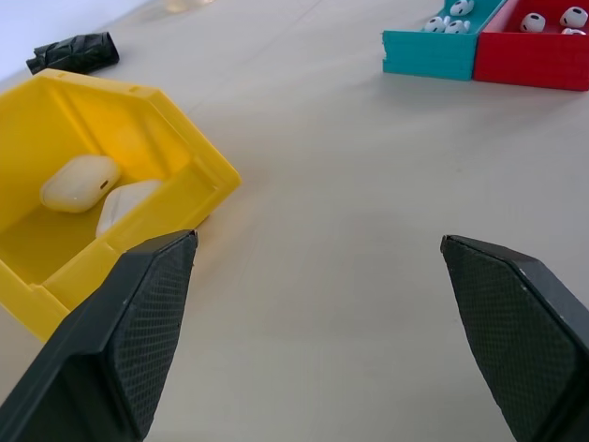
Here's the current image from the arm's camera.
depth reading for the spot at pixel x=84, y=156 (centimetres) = 28
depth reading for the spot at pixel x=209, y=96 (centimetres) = 39
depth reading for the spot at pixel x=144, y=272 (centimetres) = 7
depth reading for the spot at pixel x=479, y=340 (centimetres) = 8
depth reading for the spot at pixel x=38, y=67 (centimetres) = 53
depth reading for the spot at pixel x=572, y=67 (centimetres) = 25
